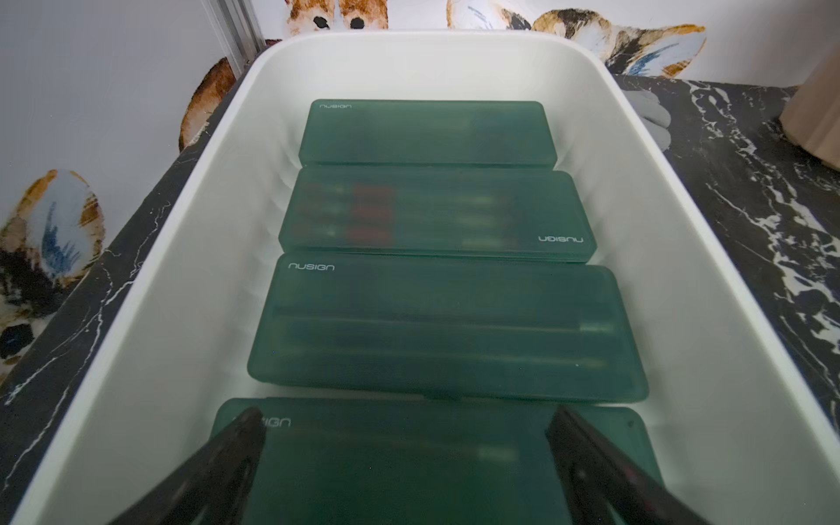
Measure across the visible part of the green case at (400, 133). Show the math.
Physical size ≈ 18.9 cm
Opposite edges: (304, 132), (550, 135)
Apparent size = √((550 − 304)² + (135 − 132)²) = 246 px
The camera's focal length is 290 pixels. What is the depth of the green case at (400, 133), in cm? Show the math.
Depth = focal length × physical size / apparent size = 290 × 18.9 / 246 = 22.3 cm
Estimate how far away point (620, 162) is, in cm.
17.4
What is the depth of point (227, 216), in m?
0.17
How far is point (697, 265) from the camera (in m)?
0.13
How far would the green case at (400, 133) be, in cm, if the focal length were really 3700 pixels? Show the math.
Depth = focal length × physical size / apparent size = 3700 × 18.9 / 246 = 284.3 cm
